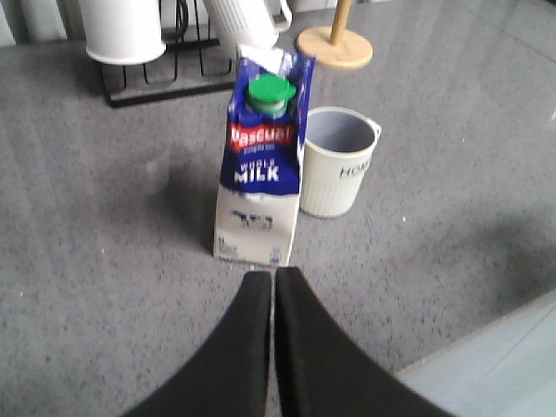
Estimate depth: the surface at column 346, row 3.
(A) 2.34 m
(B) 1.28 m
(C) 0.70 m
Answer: C
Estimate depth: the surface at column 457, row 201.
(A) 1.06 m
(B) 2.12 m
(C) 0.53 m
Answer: C
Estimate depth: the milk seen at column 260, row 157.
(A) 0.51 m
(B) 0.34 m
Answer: B
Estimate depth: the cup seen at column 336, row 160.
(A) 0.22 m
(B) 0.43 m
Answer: B
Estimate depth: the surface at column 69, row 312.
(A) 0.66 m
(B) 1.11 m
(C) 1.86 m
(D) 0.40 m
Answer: D
